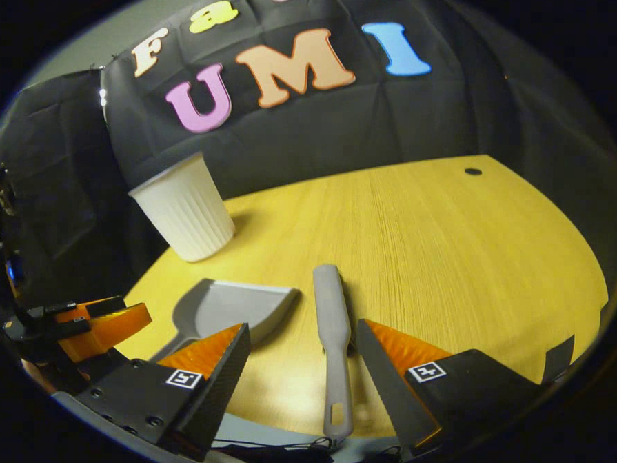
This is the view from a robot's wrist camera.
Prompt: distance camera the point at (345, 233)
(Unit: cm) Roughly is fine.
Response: Its depth is about 45 cm.

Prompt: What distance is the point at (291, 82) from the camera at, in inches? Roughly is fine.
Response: That's 21 in.

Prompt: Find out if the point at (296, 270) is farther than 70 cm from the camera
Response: Nope.

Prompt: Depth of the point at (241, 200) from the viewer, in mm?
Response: Maybe 799 mm.

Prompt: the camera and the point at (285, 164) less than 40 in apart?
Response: Yep.

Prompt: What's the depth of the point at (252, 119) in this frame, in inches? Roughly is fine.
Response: Looks like 25 in.

